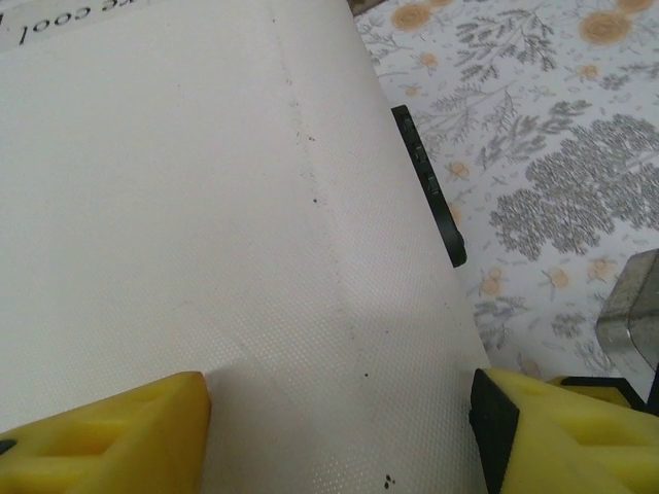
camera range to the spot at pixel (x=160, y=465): 0.072 m
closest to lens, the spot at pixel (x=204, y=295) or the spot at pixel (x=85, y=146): the spot at pixel (x=204, y=295)
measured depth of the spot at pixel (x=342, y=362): 0.101 m
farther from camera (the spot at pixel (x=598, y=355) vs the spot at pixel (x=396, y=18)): the spot at pixel (x=396, y=18)
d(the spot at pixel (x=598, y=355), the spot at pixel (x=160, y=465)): 0.284 m
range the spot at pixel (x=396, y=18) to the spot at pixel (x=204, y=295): 0.421 m
